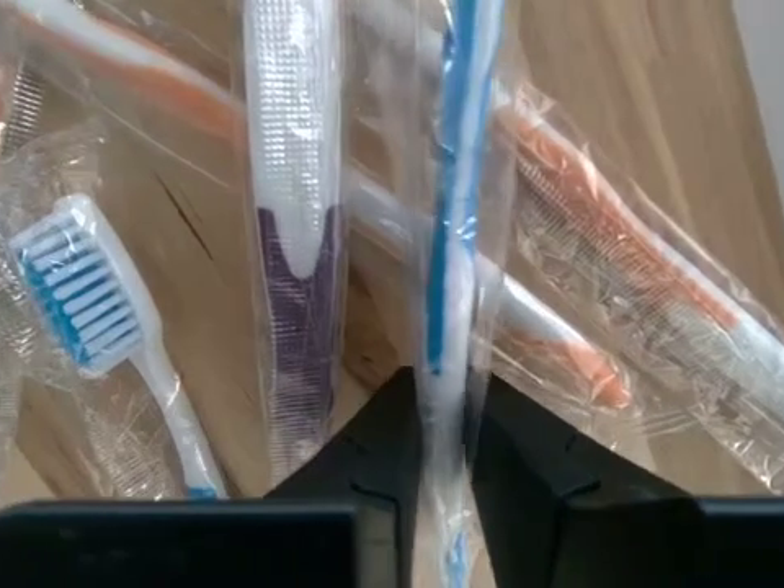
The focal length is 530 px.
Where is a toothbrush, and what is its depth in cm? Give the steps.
Pixel: (95, 302)
Endpoints: (88, 376), (161, 337)
Apparent span = sqrt((161 - 88)**2 + (376 - 337)**2) = 83 px
Actual span ~ 1.4 cm
Depth = focal length * actual span / apparent span = 530 * 1.4 / 83 = 8.9 cm
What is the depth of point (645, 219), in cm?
9.7
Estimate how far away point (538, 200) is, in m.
0.096
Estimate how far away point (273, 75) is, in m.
0.076
